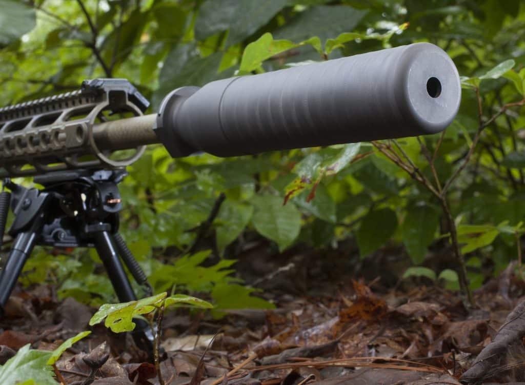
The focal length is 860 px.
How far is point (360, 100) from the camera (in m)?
0.37
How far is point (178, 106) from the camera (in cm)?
45.4
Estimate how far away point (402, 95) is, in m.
0.36
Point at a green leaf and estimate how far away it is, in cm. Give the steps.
Location: (138, 308)
Edge pixels: (89, 321), (211, 304)
Size in pixels = √((211 - 89)² + (321 - 304)²) = 123 px
Physical size ≈ 5.9 cm
Depth = focal length · physical size / size in pixels = 860 · 5.9 / 123 = 41.3 cm
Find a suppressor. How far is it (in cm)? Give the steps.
Location: (316, 104)
Edge pixels: (155, 129), (459, 83)
Size in pixels = √((459 - 155)² + (129 - 83)²) = 307 px
Physical size ≈ 13.7 cm
Depth = focal length · physical size / size in pixels = 860 · 13.7 / 307 = 38.4 cm
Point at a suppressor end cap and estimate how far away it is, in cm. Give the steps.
Location: (430, 87)
Edge pixels: (422, 43), (438, 131)
Size in pixels = √((438 - 422)² + (131 - 43)²) = 89 px
Physical size ≈ 3.8 cm
Depth = focal length · physical size / size in pixels = 860 · 3.8 / 89 = 36.7 cm
